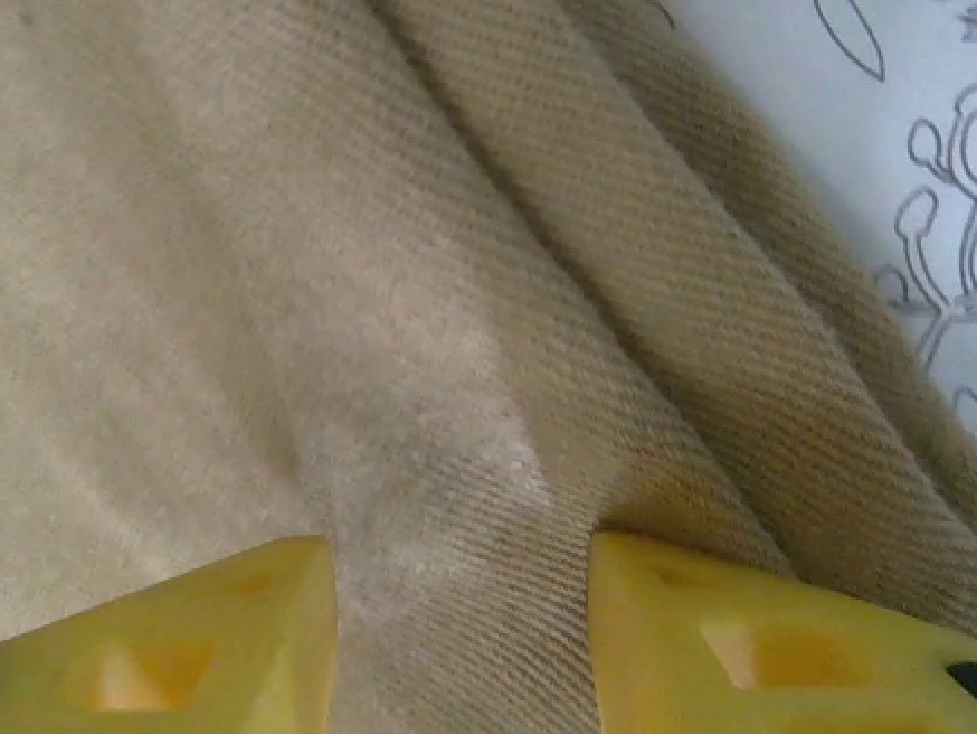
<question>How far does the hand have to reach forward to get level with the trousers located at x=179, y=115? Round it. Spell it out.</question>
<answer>Three centimetres.</answer>
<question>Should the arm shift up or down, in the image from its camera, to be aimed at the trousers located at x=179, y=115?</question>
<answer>Up.</answer>
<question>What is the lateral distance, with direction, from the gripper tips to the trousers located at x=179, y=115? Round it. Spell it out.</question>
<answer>Three centimetres left.</answer>
